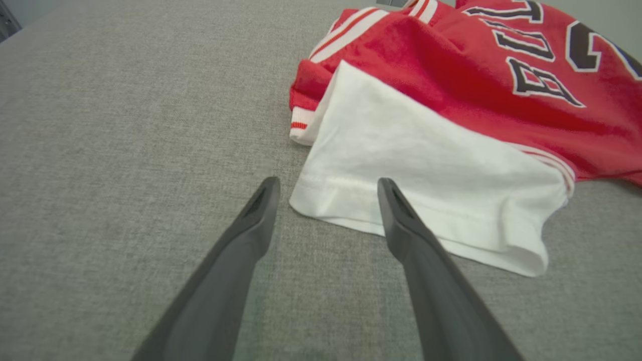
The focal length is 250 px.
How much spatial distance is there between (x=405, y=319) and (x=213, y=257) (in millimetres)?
78

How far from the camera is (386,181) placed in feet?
0.330

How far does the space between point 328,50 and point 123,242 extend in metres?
0.136

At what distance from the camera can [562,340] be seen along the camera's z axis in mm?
99

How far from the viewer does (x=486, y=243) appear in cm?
11.3

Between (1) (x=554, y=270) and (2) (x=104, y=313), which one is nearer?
(2) (x=104, y=313)

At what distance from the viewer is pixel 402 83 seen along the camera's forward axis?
13.9 centimetres

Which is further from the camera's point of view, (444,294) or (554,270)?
(554,270)

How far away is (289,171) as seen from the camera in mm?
125

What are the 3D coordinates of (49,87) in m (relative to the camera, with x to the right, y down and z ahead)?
(-0.171, -0.053, 0.146)

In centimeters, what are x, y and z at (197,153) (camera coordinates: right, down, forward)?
(-6.3, -1.0, 12.6)

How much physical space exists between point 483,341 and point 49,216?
16.2cm

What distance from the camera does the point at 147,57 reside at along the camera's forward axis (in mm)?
169

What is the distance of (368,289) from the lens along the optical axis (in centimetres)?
10.1

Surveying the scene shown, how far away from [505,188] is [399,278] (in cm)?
7.0

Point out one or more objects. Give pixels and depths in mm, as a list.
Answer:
- sleeve [426, 170]: 116 mm

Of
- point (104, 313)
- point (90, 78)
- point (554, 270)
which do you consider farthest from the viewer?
point (90, 78)

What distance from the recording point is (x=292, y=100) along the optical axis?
13.3 centimetres
